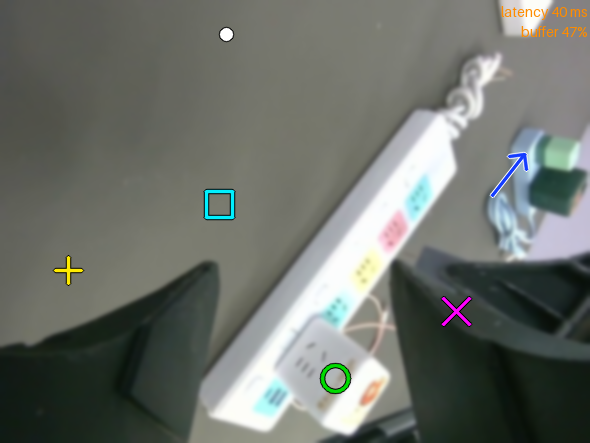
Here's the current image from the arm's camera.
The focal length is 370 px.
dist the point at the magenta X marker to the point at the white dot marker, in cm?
17.9 cm
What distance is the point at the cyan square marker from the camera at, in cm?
23.1 cm
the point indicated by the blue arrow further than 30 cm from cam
Yep
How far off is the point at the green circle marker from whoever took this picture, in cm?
24.4 cm
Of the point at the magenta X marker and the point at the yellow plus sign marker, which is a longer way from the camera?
The point at the yellow plus sign marker
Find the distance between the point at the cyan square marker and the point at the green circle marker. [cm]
13.6 cm
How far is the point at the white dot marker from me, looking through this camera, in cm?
19.7 cm
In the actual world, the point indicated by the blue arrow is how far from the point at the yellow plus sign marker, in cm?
56.1 cm
